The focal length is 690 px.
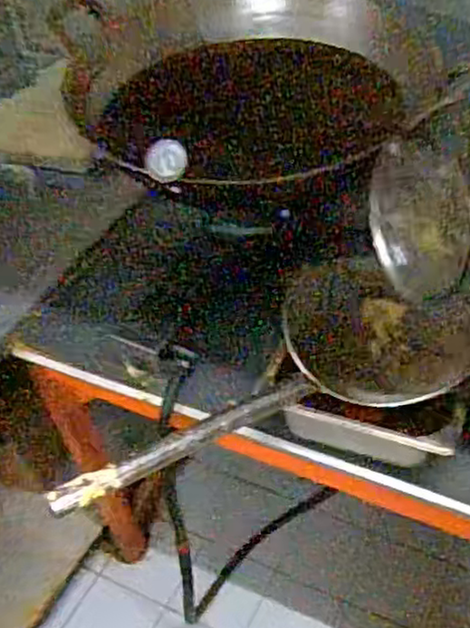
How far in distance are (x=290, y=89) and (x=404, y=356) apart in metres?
0.445

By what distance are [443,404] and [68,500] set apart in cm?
49.1

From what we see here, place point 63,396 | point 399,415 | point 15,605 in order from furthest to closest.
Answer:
point 15,605, point 63,396, point 399,415

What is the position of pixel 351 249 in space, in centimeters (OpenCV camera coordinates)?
(17.2, -9.0, 102.4)

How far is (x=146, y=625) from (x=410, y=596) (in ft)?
2.025

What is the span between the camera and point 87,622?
1.576 m

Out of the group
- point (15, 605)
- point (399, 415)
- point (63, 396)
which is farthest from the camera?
point (15, 605)

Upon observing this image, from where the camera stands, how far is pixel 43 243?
4.228 ft

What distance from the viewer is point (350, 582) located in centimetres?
151.7

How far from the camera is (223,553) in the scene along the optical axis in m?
1.615

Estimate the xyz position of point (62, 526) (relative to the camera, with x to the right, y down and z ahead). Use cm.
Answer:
(-39.2, 48.5, 153.3)

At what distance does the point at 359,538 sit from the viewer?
4.993 ft

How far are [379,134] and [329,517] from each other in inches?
35.77

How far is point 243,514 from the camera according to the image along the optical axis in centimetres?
162.8

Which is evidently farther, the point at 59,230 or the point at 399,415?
the point at 59,230

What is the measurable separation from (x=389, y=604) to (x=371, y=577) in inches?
2.90

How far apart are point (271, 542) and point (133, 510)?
1.134ft

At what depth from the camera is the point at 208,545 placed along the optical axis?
5.360 feet

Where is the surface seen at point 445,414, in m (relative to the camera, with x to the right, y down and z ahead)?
(0.277, 0.133, 0.887)

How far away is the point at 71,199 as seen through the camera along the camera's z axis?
1.303m

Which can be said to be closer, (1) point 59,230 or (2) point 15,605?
(1) point 59,230

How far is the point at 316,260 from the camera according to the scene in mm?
1044
